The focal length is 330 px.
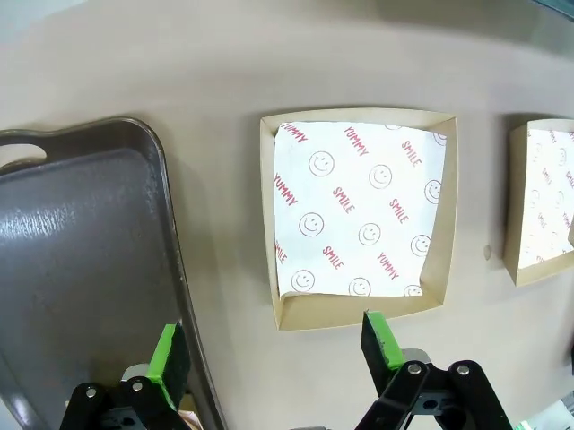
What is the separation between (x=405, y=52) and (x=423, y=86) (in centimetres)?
2.9

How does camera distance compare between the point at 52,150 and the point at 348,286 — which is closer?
the point at 52,150

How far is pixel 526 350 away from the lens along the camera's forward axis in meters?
0.307

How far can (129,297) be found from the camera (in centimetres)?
23.4

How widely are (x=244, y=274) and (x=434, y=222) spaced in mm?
150

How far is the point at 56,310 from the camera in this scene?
0.761 feet

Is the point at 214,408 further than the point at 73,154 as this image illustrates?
Yes

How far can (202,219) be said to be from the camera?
0.751 ft

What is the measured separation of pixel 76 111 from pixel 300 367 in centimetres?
28.1

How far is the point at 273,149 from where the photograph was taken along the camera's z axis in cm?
21.7

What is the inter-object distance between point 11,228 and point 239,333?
0.724 ft

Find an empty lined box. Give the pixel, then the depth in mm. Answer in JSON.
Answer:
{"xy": [360, 216], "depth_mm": 236}

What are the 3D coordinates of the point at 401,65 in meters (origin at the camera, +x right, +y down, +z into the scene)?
(0.089, -0.115, 0.211)

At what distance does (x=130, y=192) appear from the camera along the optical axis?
0.214m

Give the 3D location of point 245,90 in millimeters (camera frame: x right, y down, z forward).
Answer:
(-25, -89, 209)

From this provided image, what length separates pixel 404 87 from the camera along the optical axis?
21.6 cm

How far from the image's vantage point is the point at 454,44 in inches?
8.18
